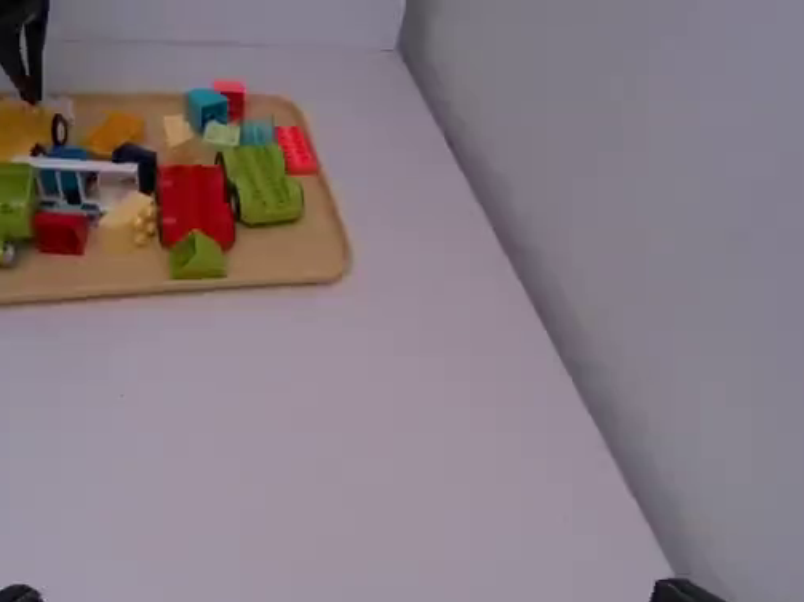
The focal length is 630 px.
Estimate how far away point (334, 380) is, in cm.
47.2
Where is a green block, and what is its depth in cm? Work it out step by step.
Position in the image: (199, 257)
Edges: (170, 254), (222, 254)
Apparent size = 222 - 170 = 52 px
Actual size ≈ 4.2 cm
Depth = focal length · actual size / apparent size = 630 · 4.2 / 52 = 50.9 cm
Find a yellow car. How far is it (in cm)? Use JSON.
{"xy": [19, 126], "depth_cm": 54.6}
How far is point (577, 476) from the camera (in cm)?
45.8
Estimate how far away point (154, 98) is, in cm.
63.1
